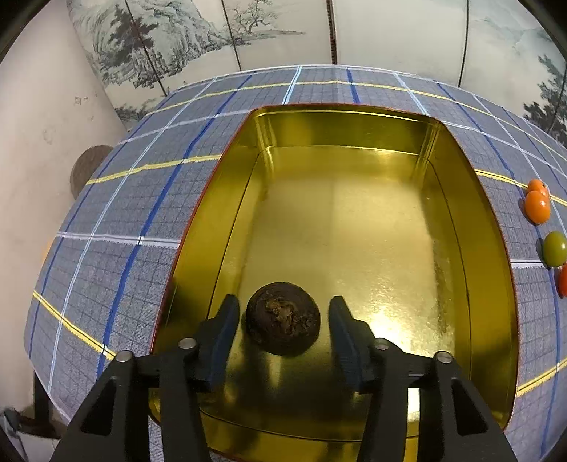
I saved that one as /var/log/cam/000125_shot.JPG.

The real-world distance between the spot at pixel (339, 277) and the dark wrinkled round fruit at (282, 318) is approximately 5 centimeters.
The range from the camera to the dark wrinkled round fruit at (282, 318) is 10 centimeters.
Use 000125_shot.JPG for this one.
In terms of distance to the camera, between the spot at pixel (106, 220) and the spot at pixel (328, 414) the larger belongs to the spot at pixel (106, 220).
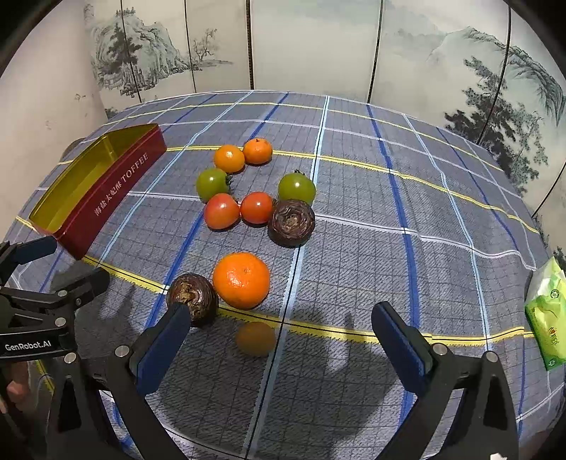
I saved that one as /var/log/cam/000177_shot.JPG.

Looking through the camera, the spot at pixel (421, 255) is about 18 centimeters away.
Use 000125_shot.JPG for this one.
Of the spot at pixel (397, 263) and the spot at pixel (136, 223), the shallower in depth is the spot at pixel (397, 263).
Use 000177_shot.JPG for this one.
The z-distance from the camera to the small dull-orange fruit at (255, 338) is 13 centimeters.
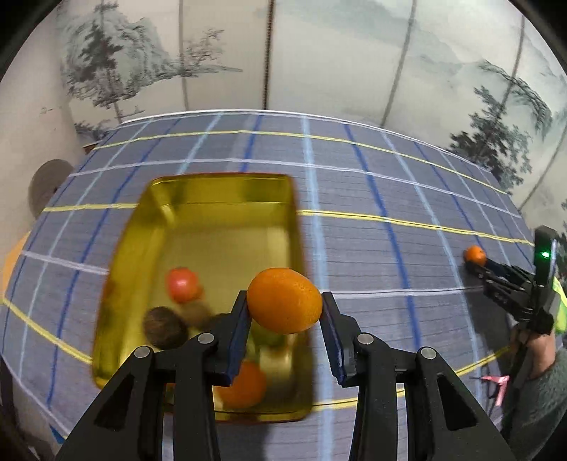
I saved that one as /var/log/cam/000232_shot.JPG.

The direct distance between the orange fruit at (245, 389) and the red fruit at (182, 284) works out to 10 centimeters.
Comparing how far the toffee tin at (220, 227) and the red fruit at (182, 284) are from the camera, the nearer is the red fruit.
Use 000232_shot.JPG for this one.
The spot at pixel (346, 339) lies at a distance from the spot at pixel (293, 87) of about 86 centimeters.
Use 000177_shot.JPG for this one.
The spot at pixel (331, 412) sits 11 centimeters from the camera.
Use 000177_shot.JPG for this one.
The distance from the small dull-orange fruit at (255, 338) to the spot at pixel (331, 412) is 8 centimeters.
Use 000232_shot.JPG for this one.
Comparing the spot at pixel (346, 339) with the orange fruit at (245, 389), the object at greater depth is the orange fruit at (245, 389).
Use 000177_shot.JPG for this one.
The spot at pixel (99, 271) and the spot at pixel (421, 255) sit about 27 centimeters from each other.
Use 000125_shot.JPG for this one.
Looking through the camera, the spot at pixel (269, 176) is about 19 centimeters away.
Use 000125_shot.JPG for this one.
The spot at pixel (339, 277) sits 13 centimeters from the camera.
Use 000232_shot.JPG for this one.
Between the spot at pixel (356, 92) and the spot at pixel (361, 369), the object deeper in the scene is the spot at pixel (356, 92).
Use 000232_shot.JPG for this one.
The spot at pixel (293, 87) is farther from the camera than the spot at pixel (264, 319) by 58 centimeters.
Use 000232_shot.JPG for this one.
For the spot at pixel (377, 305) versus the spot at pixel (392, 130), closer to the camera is the spot at pixel (377, 305).
